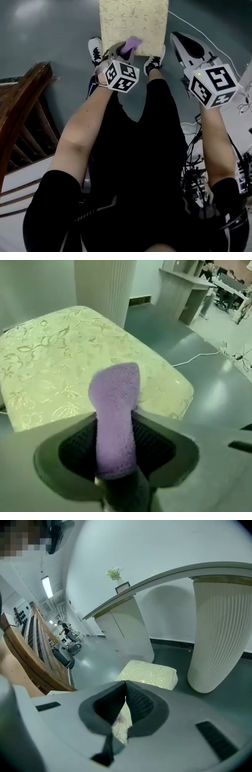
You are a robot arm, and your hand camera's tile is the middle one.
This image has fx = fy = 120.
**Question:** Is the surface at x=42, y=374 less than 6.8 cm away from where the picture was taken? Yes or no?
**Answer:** no

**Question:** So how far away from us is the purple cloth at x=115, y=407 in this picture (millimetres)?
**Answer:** 97 mm

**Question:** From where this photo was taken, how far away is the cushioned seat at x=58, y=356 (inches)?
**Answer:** 6.4 in

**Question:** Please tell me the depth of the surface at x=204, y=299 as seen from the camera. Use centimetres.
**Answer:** 130.2 cm

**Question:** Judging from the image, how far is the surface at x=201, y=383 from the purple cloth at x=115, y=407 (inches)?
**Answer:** 33.8 in

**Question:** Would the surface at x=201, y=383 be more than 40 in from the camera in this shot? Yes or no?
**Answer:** no

